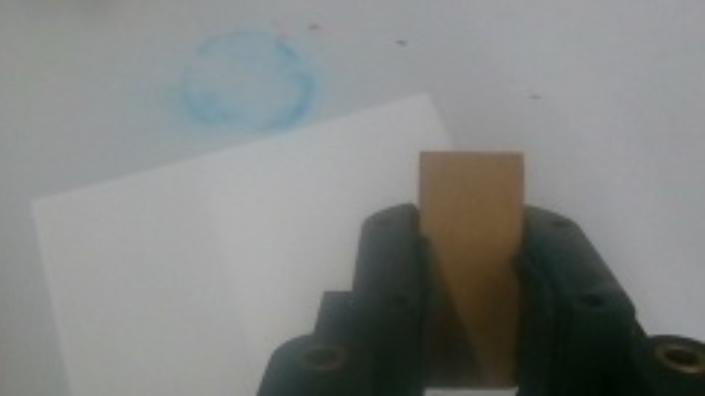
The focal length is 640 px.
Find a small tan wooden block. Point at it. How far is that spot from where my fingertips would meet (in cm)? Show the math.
Where the fingertips would meet: at (462, 278), depth ≈ 11.2 cm
Small tan wooden block: at (467, 243), depth ≈ 9.4 cm
Ahead = object depth − fingertip depth = 9.4 − 11.2 = -1.8 cm
Right of the fingertips ≈ -0.1 cm
Down from the fingertips ≈ -0.6 cm
Distance = √(ahead² + right² + down²) = √((-1.8)² + (-0.1)² + (-0.6)²) = 1.9 cm
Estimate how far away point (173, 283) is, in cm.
21.2
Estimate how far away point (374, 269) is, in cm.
8.5
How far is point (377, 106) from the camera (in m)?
0.245
